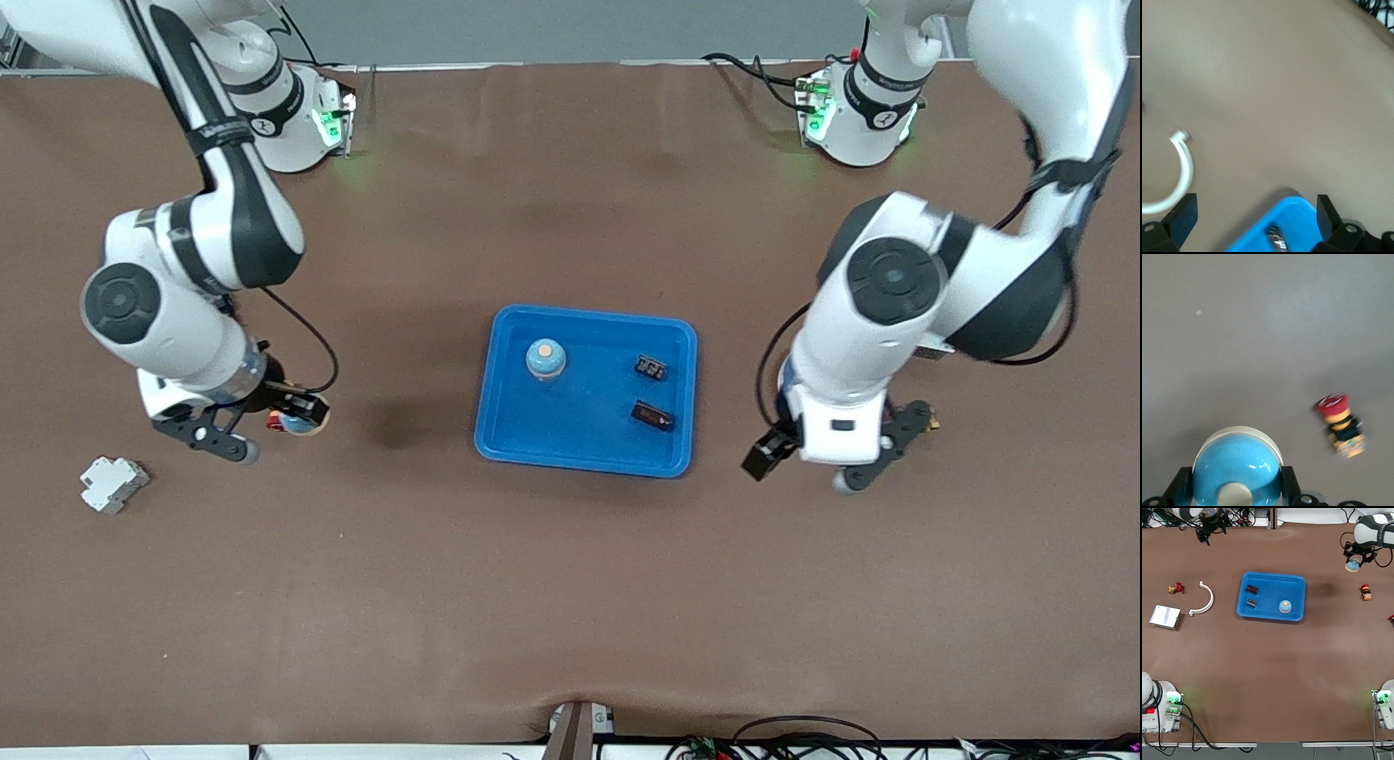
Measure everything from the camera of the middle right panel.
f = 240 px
Give me the direct distance from the blue bell at x=1236, y=487 to the red-capped button at x=1340, y=421. Answer: approx. 20.3 centimeters
Which is at a greater distance from the camera, the blue bell at x=1236, y=487 or the red-capped button at x=1340, y=421? Answer: the red-capped button
I'm curious how wide the red-capped button at x=1340, y=421 is. Answer: approx. 4.2 centimeters
What's the span of the red-capped button at x=1340, y=421 along its longest direction? Answer: approx. 8.4 centimeters
